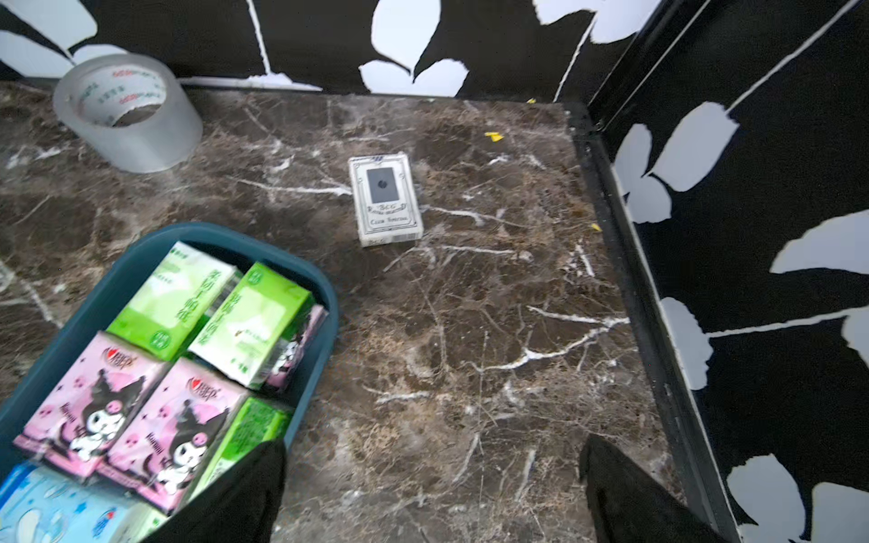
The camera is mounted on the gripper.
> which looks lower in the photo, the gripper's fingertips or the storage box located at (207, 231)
the gripper's fingertips
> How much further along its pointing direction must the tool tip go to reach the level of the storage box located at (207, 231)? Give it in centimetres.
~16.2 centimetres
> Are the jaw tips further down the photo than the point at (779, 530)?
no
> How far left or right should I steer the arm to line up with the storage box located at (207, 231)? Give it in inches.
left by 6.9 inches
